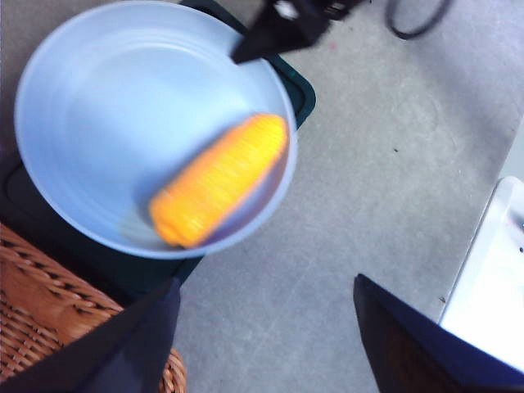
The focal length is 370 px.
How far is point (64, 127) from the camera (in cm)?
28.8
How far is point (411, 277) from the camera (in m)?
0.374
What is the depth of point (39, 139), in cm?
27.2
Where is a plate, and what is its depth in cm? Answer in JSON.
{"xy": [132, 88], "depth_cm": 31.5}
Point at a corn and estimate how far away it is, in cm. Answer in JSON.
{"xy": [190, 208], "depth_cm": 26.9}
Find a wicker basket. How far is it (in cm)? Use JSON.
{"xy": [50, 307], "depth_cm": 23.5}
